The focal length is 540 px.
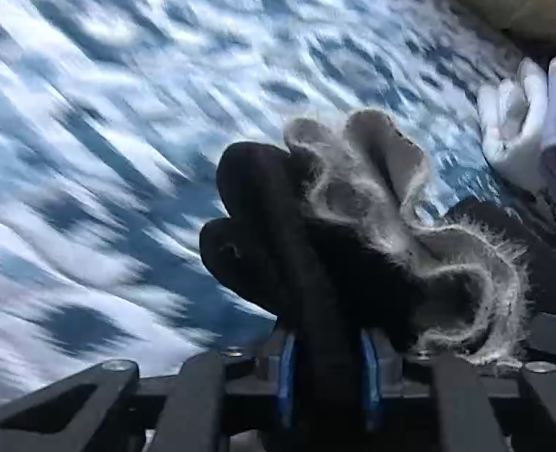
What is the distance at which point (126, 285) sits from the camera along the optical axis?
0.709ft

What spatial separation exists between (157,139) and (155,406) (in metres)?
0.201

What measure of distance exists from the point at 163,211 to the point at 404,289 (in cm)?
14.8

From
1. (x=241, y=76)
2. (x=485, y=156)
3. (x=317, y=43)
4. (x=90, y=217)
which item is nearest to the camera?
(x=90, y=217)

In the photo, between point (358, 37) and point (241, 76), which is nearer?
point (241, 76)

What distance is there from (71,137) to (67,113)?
1.6 cm

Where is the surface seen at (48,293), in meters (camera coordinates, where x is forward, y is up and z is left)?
(0.193, -0.026, 0.088)

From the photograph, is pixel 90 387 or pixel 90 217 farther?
pixel 90 217

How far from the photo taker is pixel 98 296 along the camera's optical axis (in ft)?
0.677

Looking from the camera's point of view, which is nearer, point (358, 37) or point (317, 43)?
point (317, 43)

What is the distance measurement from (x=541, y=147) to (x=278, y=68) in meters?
0.239

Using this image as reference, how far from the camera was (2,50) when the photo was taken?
24.6 centimetres

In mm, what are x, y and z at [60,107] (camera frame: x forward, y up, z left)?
(249, 58, 109)

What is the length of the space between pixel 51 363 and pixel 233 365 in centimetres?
10.8

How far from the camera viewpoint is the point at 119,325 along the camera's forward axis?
0.204 meters

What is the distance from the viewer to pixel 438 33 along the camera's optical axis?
634 mm

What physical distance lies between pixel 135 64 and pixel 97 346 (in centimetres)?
17.3

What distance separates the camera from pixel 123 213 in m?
0.236

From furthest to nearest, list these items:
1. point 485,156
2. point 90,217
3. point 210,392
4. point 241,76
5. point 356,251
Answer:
point 485,156 > point 241,76 > point 90,217 > point 356,251 > point 210,392

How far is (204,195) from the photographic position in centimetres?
27.0

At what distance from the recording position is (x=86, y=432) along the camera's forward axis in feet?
0.241

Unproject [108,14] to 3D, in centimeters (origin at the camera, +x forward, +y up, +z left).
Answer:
(30.9, 13.1, 10.8)

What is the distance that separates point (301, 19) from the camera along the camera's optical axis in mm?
441
